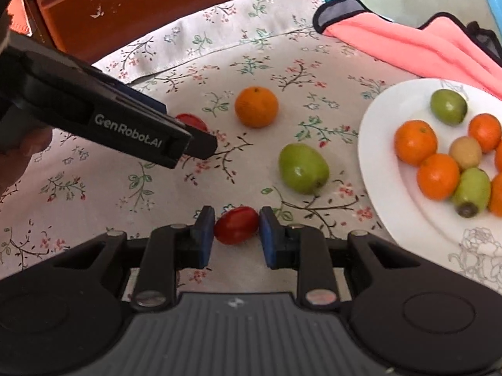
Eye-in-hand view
**For the pink cloth at pixel x=437, y=51 to reach the location of the green fruit at pixel x=305, y=170, what distances along the camera's left/right, up/down and forward/back are needed?
A: 6.6 inches left, 4.4 inches down, 2.7 inches back
B: 6.6 inches right, 4.4 inches up, 2.7 inches back
C: 6.6 inches left, 4.4 inches up, 2.7 inches back
D: 6.6 inches right, 4.4 inches down, 2.7 inches back**
A

**Which horizontal direction in the frame leads the green fruit at pixel x=305, y=170 to the orange at pixel x=415, y=137?
A: left
B: right**
B

**Is the green fruit at pixel x=305, y=170 too big across to fit between gripper fingers set to 0.6 inches?
A: No
B: Yes**
B

**Does the orange at pixel x=415, y=137 need to move down or up in the image so that it reaches the pink cloth at pixel x=437, y=51?
A: down
B: up**
B

